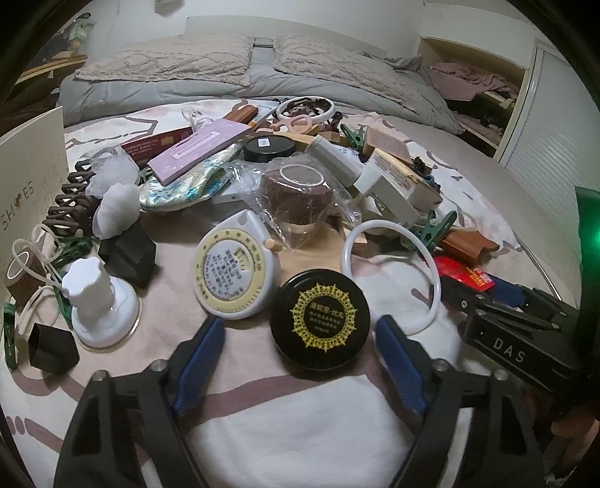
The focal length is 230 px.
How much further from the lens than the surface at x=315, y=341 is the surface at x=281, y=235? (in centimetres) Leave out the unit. 4.6
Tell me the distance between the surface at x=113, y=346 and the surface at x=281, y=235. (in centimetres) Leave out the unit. 12.4
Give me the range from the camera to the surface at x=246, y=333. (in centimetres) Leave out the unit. 11.4
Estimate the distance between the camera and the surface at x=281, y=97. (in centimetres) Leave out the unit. 67.9
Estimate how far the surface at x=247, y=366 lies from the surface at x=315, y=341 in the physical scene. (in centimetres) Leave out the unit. 3.5
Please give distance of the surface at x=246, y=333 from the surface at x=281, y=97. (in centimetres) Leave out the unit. 83.1
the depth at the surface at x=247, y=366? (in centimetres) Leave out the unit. 10.1
